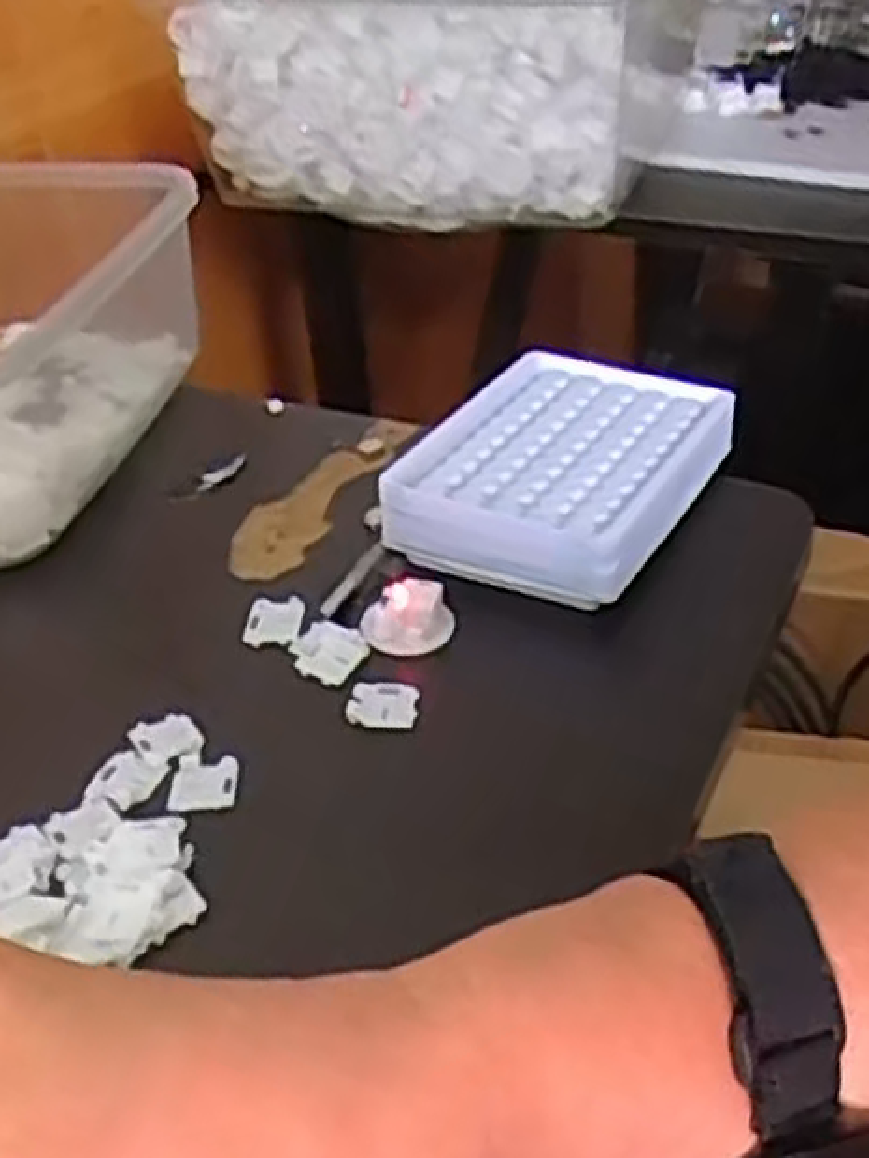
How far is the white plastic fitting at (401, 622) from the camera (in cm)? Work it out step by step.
Opposite edges: (360, 619), (455, 619)
Physical span ≈ 3.4 cm
Apparent span = 455 − 360 = 95 px
Focal length ≈ 1290 px
Depth = focal length × physical span ÷ apparent span = 1290 × 3.4 ÷ 95 = 46.2 cm
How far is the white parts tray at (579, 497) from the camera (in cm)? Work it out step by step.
Opposite edges: (405, 451), (689, 511)
Physical span ≈ 11.6 cm
Apparent span = √((689 − 405)² + (511 − 451)²) = 290 px
Depth = focal length × physical span ÷ apparent span = 1290 × 11.6 ÷ 290 = 51.6 cm
